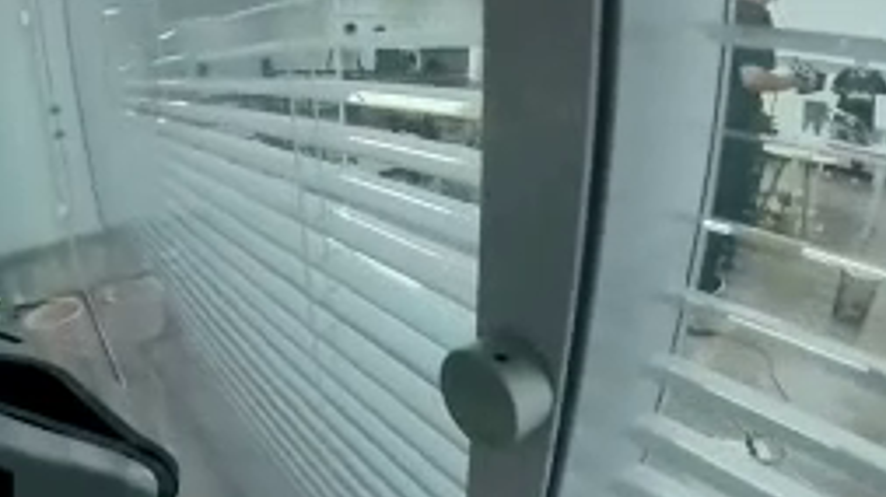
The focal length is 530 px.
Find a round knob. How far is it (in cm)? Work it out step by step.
Pixel: (495, 393)
Endpoints: (477, 345), (524, 439)
Apparent span = sqrt((524 - 477)^2 + (439 - 345)^2) = 105 px
Real span ≈ 2.9 cm
Depth = focal length * real span / apparent span = 530 * 2.9 / 105 = 14.6 cm
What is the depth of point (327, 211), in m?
0.270
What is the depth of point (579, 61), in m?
0.105
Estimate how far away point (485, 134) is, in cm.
13.4
